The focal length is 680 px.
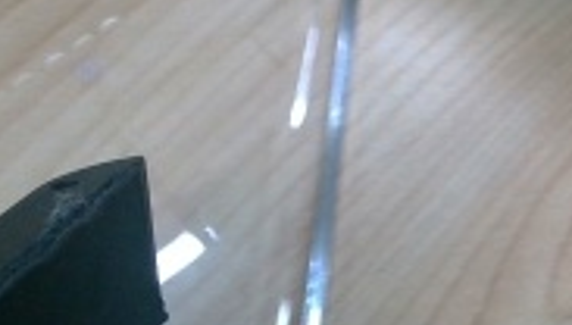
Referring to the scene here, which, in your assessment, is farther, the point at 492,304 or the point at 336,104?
the point at 336,104

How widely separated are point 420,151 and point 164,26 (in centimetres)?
6.4

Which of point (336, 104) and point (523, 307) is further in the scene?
point (336, 104)

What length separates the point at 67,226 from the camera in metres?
0.072

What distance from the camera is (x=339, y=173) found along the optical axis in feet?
0.438

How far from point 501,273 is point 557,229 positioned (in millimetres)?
14

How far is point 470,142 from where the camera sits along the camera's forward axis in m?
0.132

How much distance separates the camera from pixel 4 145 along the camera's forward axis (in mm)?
148

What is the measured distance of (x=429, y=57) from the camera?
14.3cm

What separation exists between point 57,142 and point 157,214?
2.8 centimetres

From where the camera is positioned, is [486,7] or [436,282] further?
[486,7]

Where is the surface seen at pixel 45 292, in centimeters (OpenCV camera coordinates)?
(-2.2, 1.2, 6.9)

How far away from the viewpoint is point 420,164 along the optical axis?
131 millimetres

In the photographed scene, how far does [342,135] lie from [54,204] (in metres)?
0.072

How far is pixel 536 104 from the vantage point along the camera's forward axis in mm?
133

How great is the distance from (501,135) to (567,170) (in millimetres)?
15

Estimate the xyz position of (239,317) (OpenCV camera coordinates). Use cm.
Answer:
(-0.8, 2.7, 12.3)

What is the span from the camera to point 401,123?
136 millimetres

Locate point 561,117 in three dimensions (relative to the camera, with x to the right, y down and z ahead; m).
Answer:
(0.056, -0.009, 0.131)

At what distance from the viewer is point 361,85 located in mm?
142

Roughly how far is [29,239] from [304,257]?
64 millimetres
